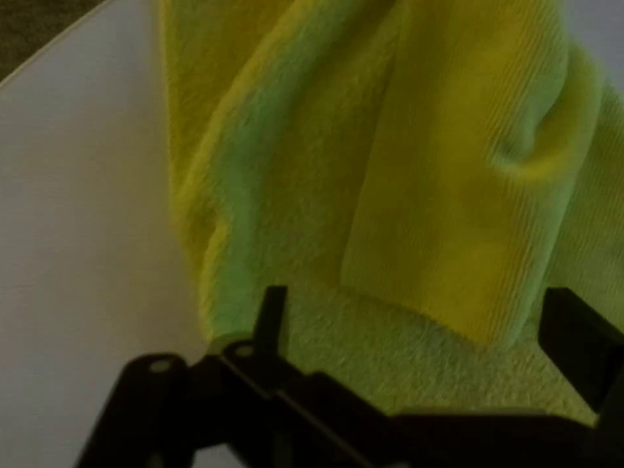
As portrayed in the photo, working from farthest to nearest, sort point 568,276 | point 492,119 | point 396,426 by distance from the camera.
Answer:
point 568,276 → point 492,119 → point 396,426

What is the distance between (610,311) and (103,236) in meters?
0.24

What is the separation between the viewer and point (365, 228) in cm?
21.2

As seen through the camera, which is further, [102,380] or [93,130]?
[102,380]

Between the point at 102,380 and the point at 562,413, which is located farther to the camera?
the point at 102,380

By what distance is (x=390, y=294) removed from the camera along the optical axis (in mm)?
217

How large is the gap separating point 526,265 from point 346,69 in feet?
0.36

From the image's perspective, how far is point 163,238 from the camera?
0.23m

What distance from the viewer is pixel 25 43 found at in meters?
0.92

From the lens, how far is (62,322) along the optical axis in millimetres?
249

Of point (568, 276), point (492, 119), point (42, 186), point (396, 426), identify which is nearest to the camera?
point (396, 426)

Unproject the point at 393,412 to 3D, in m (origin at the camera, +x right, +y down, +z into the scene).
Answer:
(0.041, 0.089, 0.236)

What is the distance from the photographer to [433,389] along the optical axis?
9.07 inches

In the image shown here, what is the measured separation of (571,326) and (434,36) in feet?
0.40

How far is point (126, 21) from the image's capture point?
208 mm

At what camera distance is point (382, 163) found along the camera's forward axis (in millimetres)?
204

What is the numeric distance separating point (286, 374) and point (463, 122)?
131 mm

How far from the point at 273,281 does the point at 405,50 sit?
0.383 ft

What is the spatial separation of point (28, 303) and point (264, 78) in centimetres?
16.9

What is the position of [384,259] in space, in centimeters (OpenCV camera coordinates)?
(3.3, 1.2, 21.4)

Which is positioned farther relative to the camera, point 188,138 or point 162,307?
point 162,307

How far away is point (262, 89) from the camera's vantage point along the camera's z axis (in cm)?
19.4

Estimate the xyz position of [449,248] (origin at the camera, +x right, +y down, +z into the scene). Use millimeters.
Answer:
(59, 6, 204)
